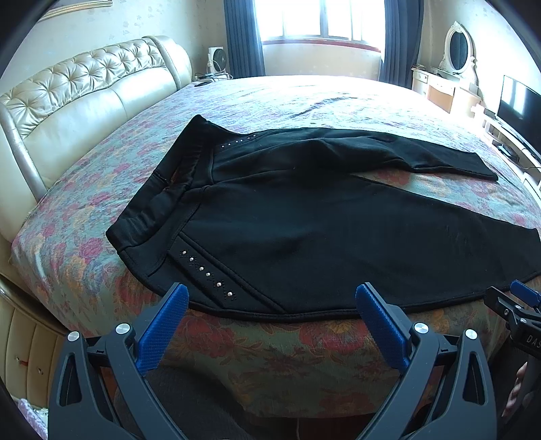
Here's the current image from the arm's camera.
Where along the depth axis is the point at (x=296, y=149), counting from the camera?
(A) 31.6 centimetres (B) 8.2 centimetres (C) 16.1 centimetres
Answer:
A
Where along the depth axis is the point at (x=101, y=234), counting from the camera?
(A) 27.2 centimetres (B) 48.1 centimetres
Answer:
A
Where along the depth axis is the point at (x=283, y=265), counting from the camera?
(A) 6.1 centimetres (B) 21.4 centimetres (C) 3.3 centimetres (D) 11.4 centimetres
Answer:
B
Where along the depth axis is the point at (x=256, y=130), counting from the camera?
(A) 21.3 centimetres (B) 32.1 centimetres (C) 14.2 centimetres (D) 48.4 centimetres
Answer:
D
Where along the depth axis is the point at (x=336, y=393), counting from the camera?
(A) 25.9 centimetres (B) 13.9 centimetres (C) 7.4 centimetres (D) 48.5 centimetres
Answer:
B
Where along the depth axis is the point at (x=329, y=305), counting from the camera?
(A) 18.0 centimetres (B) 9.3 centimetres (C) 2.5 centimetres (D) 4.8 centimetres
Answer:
A
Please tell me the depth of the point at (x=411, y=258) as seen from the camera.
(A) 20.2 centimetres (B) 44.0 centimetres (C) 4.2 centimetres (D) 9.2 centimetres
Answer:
A
